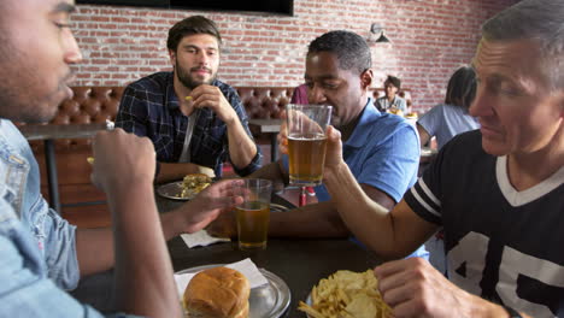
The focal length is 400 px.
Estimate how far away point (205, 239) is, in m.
1.170
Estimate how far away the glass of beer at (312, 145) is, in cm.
114.8
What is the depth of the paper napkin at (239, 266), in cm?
92.0
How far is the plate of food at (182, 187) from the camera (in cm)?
168.2
